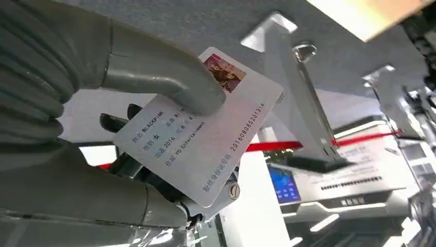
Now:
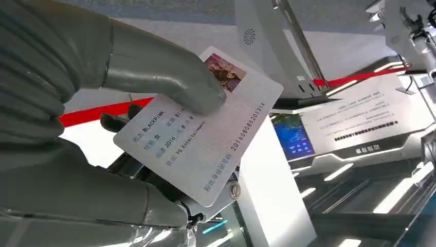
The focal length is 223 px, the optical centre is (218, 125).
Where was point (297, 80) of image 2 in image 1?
[321, 142]
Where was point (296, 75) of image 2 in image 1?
[320, 138]
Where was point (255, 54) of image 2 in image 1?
[282, 113]
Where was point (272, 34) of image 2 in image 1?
[299, 98]
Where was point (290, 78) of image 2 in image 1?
[315, 141]
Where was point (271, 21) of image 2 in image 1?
[298, 86]
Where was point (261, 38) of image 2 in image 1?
[290, 100]
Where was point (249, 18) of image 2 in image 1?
[279, 80]
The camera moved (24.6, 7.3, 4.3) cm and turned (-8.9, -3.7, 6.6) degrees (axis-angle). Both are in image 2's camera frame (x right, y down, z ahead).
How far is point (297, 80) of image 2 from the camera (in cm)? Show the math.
Match in image 1: (321, 142)
Lens distortion: small
Without the rotation = (321, 142) rotated by (8.9, 3.7, -6.6) degrees = (339, 94)
Disparity in x = 339 - 297 = 42 px
Pixels from centre = 339 - 218 = 121 px
Depth = (focal length × move right - pixels from centre × move ahead) / disparity = (223 × 24.6 - 121 × 4.3) / 42 = (5485.8 - 520.3) / 42 = 4965.5 / 42 = 118.2 cm
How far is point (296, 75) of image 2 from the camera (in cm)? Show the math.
Match in image 1: (320, 138)
Lens distortion: small
Without the rotation = (320, 138) rotated by (8.9, 3.7, -6.6) degrees = (338, 90)
Disparity in x = 338 - 296 = 42 px
Pixels from centre = 338 - 218 = 120 px
Depth = (focal length × move right - pixels from centre × move ahead) / disparity = (223 × 24.6 - 120 × 4.3) / 42 = (5485.8 - 516) / 42 = 4969.8 / 42 = 118.3 cm
